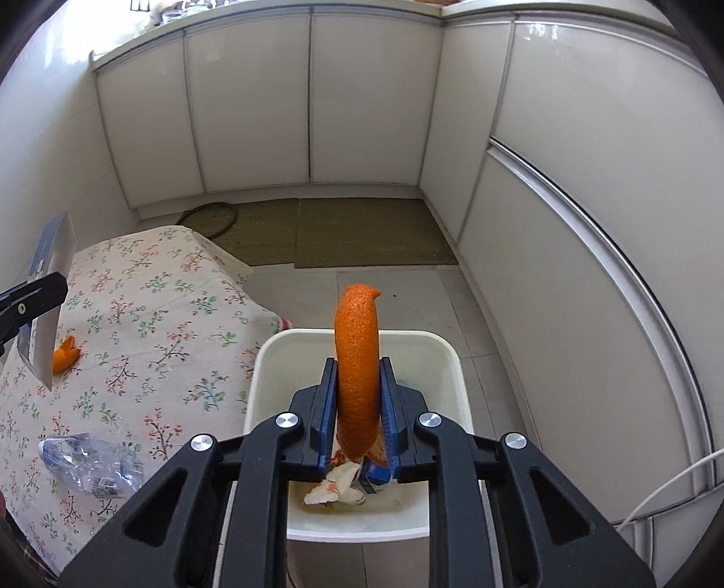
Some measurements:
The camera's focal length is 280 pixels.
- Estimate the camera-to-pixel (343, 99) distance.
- Approximately 0.713 m.
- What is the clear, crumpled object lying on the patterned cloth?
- A plastic bottle
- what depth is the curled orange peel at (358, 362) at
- Approximately 0.105 m.
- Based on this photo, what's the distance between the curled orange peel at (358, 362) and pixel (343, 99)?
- Approximately 0.892 m.
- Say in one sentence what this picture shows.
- A black gripper holds a piece of orange peel above a white bin with some rubbish in it, next to a table with a flowered cloth.
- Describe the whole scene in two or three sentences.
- A black two-fingered gripper holds a piece of orange peel over a white bin on a grey tiled floor. To the left, a table covered with a flowered cloth has a clear plastic bottle and another orange piece on it. Pale cabinets line the back and right side, with brown mats on the floor in front of the back ones.
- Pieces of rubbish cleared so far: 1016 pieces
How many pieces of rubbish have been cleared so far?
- 1016 pieces
